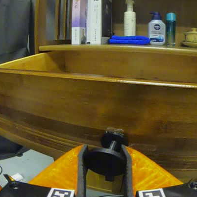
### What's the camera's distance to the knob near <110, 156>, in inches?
The knob near <110, 156> sits about 4.5 in away.

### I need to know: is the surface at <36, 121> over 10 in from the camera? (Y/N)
N

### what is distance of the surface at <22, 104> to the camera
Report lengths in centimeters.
It's 17.0 cm away.

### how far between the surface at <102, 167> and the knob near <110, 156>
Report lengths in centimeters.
Just about 1.5 cm.

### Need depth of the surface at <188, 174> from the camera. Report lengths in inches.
Depth: 5.8 in.

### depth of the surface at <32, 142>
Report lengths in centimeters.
19.9 cm or so.

